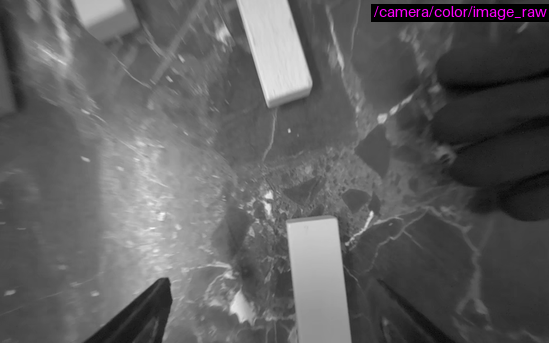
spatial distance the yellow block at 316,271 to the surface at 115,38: 19.6cm
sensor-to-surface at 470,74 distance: 11.6cm
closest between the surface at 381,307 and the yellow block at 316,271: the surface at 381,307
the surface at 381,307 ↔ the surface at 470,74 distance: 12.7cm
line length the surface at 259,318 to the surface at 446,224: 13.4cm
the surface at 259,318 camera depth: 12.9cm
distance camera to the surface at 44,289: 12.8cm
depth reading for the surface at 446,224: 13.3cm
